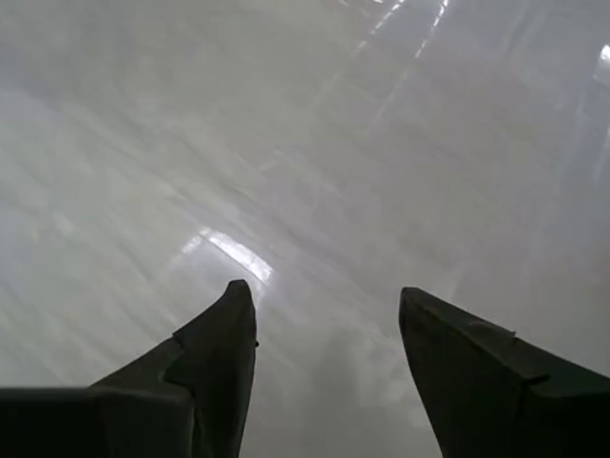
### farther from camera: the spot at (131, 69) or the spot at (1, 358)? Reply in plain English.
Comparing the spot at (1, 358) and the spot at (131, 69), the more distant object is the spot at (131, 69).

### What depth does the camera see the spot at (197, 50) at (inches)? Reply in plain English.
The camera's distance to the spot at (197, 50) comes out to 6.7 in.

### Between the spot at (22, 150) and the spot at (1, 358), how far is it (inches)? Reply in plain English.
The spot at (1, 358) and the spot at (22, 150) are 2.7 in apart.

